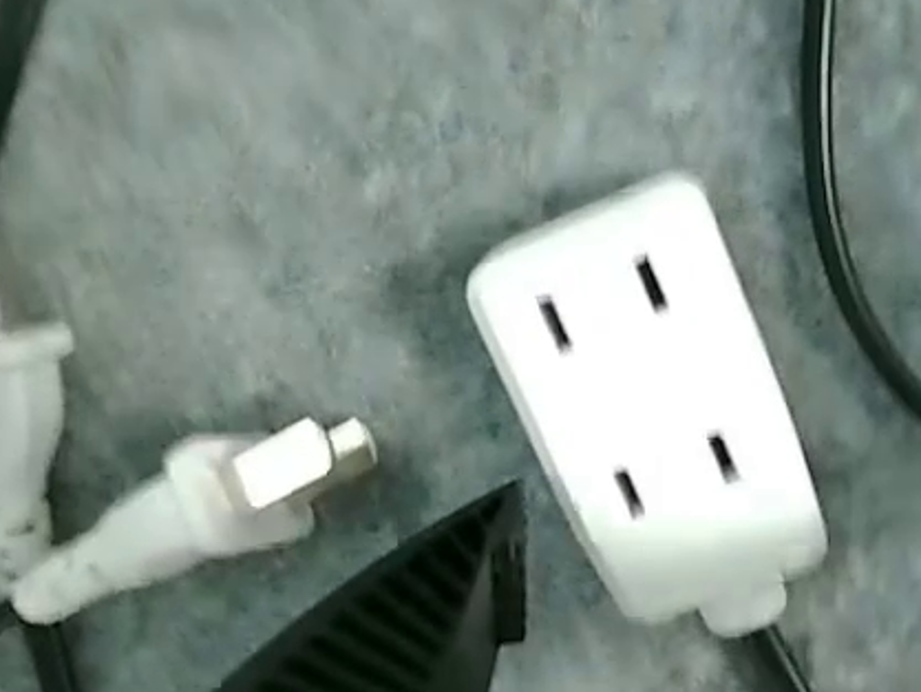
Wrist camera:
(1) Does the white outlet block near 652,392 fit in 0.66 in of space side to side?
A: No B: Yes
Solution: A
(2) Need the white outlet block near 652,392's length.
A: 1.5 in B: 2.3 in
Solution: B
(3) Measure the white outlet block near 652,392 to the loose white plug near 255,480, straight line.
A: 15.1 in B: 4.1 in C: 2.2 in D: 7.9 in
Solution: C
